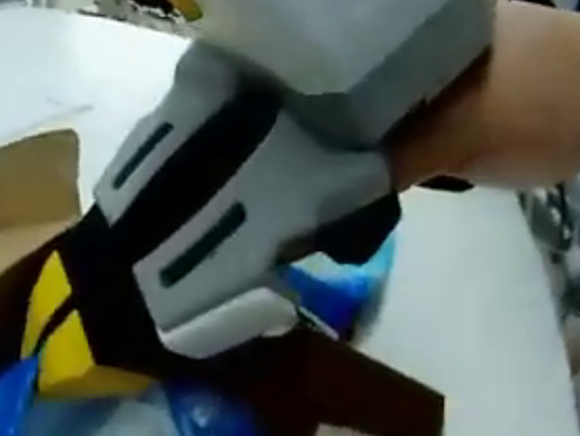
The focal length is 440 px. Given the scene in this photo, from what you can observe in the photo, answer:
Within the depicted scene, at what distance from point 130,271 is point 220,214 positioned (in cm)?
3.3

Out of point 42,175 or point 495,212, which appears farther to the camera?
point 495,212

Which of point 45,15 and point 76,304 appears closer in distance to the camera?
point 76,304

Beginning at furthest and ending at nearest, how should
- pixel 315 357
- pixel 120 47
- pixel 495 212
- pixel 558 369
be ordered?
pixel 120 47 → pixel 495 212 → pixel 558 369 → pixel 315 357

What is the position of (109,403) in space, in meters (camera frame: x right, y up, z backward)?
(-0.060, -0.064, -0.133)

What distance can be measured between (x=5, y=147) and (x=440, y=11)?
18.5 centimetres

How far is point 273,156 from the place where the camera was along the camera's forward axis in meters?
0.103

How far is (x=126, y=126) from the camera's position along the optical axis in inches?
17.23

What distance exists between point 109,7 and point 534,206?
413.7 cm

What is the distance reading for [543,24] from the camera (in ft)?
0.301

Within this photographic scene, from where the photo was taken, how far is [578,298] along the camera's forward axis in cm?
97.9

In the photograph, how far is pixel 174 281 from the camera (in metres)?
0.107

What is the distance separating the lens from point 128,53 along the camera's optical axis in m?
0.669

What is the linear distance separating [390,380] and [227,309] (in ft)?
0.254

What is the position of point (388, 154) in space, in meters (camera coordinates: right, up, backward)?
(0.022, 0.014, -0.095)

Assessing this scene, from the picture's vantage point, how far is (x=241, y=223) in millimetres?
105

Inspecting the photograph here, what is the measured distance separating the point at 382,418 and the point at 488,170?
3.77 inches

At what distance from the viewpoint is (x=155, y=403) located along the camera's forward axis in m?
0.137

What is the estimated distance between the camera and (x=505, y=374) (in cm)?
30.8

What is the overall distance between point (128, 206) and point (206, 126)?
32 mm

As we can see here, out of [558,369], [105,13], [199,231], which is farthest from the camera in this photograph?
[105,13]

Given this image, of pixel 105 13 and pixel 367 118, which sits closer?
pixel 367 118

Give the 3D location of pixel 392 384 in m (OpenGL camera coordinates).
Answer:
(0.038, -0.056, -0.145)
